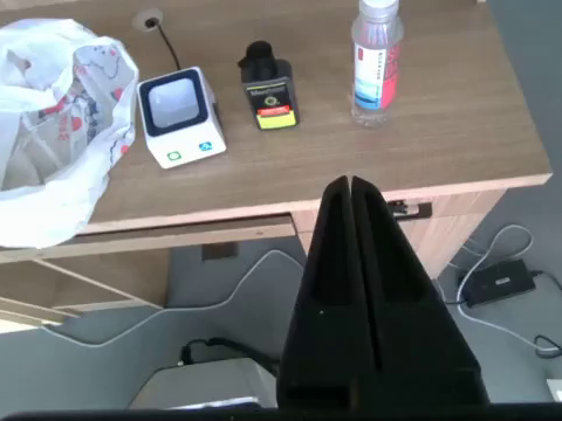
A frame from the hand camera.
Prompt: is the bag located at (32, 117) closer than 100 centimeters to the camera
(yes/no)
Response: Yes

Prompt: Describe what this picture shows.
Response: A black gripper reaches toward a wooden desk holding a white plastic bag, a small white device with a screen, a black container and a clear bottle, with cables and a power adapter on the grey floor below.

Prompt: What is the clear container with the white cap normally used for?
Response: It is a bottle, normally used for holding a drink.

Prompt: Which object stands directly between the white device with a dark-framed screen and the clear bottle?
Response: A small black container with a black cap and a yellow and red label stands between them.

